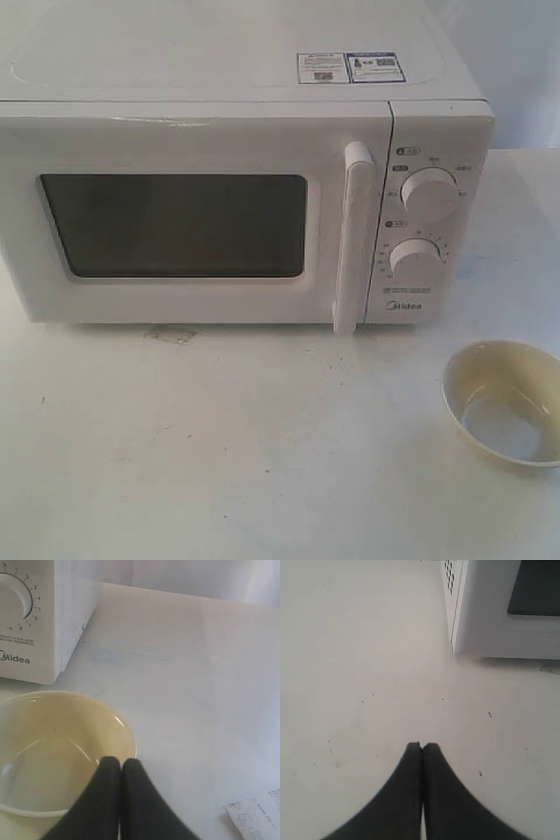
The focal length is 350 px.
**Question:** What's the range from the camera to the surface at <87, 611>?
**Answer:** 512 millimeters

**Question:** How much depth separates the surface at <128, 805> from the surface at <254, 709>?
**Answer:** 350 millimeters

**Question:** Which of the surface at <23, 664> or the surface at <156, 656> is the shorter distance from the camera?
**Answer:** the surface at <23, 664>

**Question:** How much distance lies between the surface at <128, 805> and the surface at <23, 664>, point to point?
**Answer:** 318 millimeters

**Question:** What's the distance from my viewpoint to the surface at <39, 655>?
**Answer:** 364 millimeters

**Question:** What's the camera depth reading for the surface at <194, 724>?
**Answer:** 401 millimeters

